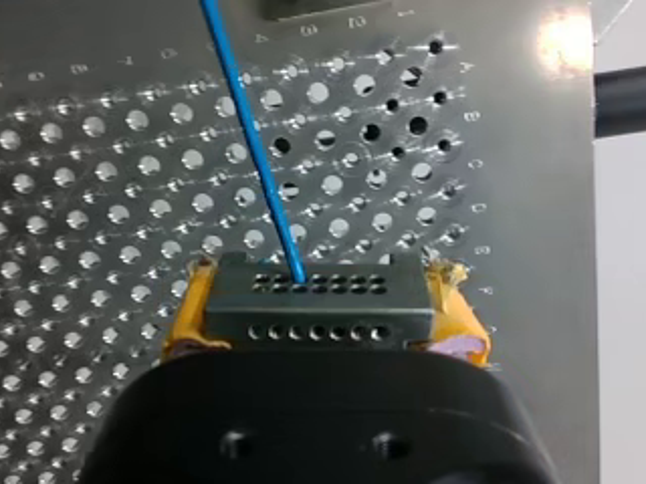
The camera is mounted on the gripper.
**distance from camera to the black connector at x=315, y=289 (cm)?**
11.8 cm.

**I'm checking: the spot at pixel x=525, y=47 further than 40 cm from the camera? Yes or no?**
No.

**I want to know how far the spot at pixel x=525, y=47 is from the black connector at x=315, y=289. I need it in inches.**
7.8 in.

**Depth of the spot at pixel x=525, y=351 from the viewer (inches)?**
12.2 in.

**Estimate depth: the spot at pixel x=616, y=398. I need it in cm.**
33.3 cm.

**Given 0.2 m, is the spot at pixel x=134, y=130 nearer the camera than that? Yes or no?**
No.

